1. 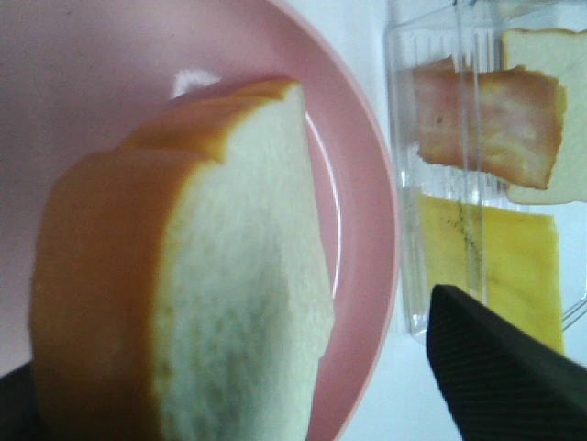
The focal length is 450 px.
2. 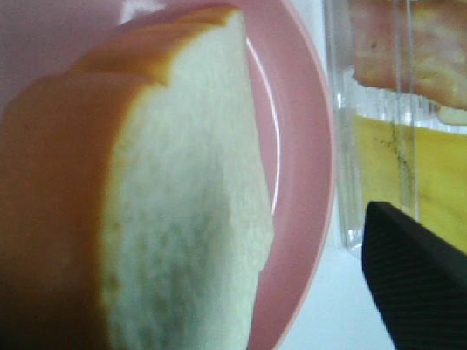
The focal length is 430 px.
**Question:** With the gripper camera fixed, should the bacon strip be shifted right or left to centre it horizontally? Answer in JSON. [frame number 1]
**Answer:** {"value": "left"}

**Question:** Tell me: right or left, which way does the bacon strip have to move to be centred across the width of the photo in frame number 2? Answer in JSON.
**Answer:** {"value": "left"}

